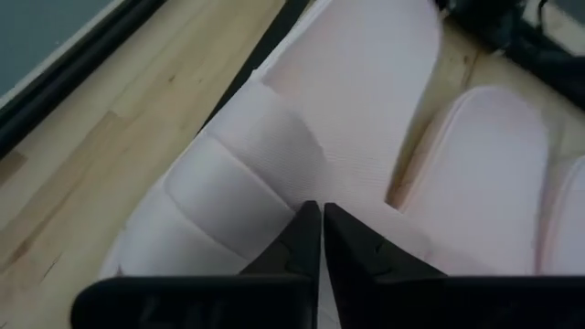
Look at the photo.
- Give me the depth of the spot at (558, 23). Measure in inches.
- Depth: 21.5 in.
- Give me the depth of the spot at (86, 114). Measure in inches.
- Depth: 11.5 in.
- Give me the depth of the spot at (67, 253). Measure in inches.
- Depth: 10.1 in.
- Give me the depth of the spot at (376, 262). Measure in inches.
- Depth: 2.5 in.
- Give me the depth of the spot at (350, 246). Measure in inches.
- Depth: 2.8 in.
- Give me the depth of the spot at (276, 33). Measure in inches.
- Depth: 14.8 in.
